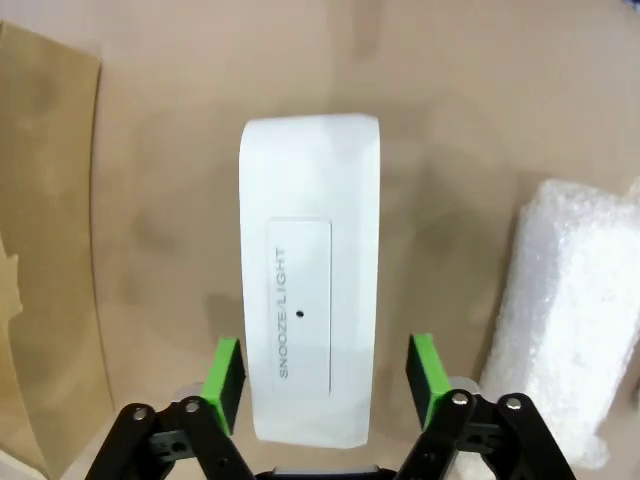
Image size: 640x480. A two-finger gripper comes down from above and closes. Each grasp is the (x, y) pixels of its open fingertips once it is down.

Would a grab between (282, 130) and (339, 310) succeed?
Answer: No

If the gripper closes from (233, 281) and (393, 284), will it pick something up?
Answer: Yes

